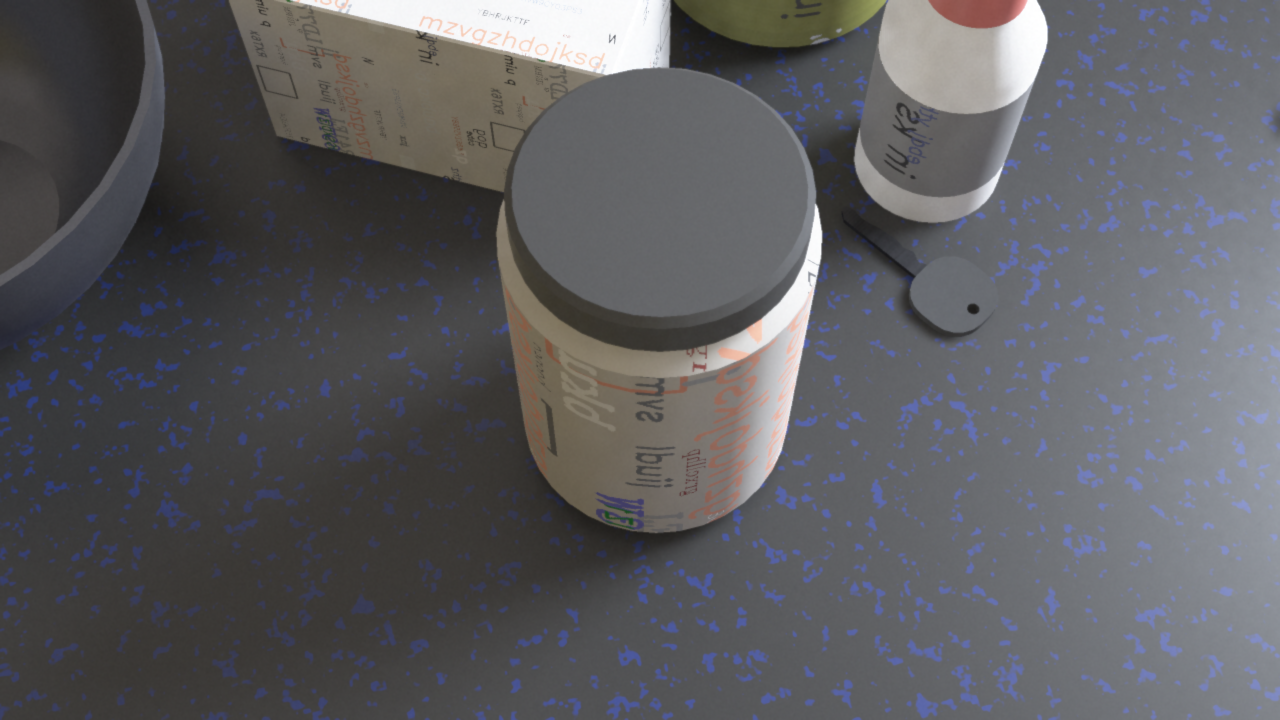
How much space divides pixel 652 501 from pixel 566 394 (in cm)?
5.7

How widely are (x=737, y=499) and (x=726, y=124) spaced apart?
124 millimetres

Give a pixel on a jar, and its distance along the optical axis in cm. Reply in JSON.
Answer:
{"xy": [658, 293], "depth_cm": 34.8}

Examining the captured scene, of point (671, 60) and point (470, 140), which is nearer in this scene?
point (470, 140)

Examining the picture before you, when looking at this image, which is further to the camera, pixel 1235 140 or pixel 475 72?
pixel 1235 140

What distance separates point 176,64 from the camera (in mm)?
535

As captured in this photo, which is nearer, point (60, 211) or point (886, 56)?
point (886, 56)

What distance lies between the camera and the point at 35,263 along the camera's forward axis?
0.412 meters

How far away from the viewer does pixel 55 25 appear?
0.505 meters

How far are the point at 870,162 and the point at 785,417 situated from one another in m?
0.107

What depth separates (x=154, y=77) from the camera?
1.447 feet

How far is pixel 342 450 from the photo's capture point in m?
0.468

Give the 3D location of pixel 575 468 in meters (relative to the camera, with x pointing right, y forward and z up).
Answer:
(-0.018, 0.425, -0.030)

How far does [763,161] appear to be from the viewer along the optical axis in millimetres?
364

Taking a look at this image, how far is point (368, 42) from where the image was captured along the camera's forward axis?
0.458m

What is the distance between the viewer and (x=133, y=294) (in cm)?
49.3

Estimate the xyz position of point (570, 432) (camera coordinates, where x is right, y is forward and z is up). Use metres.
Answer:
(-0.018, 0.405, -0.019)

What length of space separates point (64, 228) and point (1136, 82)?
35.1 centimetres
